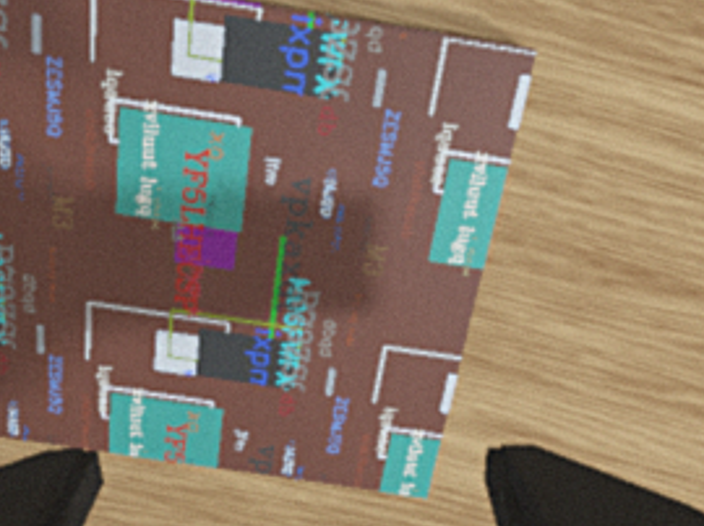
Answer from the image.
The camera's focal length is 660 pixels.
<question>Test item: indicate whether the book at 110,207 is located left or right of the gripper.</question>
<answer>left</answer>
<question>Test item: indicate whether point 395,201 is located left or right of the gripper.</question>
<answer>right</answer>
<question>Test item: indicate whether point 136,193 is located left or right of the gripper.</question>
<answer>left</answer>
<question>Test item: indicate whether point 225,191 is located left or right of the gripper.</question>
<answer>left</answer>
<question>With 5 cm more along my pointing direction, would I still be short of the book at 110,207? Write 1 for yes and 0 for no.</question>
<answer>1</answer>
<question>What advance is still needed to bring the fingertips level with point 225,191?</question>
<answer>roughly 0.098 m</answer>
